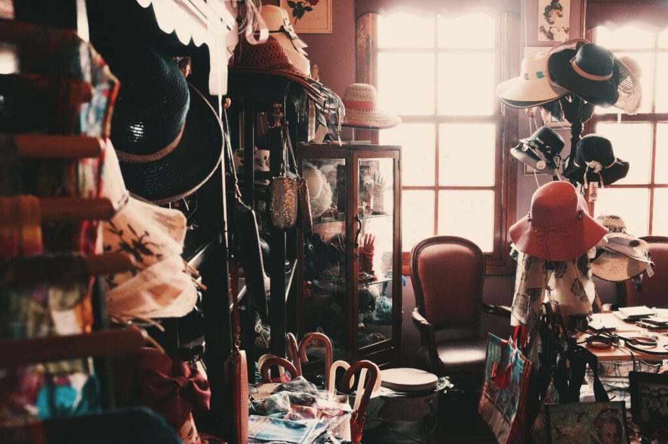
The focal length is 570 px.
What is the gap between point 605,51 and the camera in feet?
9.30

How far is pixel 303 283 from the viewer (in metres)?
3.12

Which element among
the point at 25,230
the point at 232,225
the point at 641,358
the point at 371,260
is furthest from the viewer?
the point at 371,260

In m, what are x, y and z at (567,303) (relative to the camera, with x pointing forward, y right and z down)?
(2.50, 1.03, 0.36)

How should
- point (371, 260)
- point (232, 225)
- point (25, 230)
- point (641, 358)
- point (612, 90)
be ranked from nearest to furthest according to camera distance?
point (25, 230) < point (232, 225) < point (641, 358) < point (612, 90) < point (371, 260)

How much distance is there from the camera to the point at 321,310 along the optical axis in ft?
10.9

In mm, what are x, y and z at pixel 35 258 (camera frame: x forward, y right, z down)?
(424, -222, 27)

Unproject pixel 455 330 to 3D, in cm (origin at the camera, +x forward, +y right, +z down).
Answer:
(391, 84, 75)

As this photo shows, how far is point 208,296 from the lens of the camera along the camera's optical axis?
50.0 inches

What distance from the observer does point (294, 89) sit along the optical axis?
2.16 m

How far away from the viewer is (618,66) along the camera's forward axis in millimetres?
3023

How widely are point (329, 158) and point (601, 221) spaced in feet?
4.75

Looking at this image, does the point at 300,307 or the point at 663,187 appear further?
the point at 663,187

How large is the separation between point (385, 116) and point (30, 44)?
121 inches

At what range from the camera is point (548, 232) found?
2.48 m

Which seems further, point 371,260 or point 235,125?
point 371,260

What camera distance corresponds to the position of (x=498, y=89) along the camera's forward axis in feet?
11.1

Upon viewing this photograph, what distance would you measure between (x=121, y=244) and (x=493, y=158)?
3605mm

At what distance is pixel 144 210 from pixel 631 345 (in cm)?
239

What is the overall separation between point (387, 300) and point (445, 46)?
5.86ft

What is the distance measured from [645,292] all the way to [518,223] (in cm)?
165

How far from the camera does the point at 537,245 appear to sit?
246 cm

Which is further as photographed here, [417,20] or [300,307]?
[417,20]
